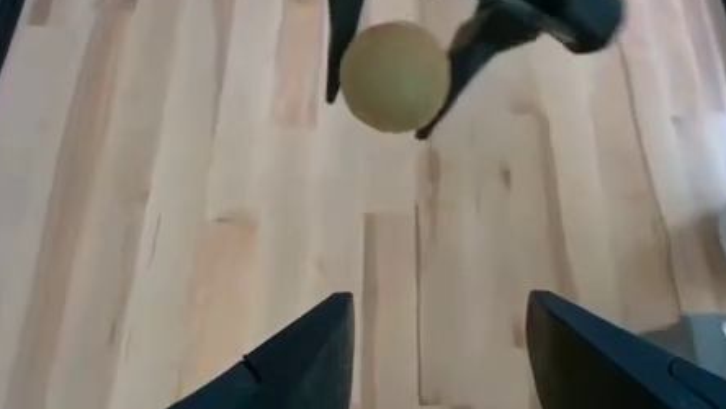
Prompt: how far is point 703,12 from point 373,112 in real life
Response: 535 millimeters

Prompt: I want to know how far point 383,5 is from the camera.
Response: 548 millimeters

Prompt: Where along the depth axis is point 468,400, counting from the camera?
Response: 398 millimeters

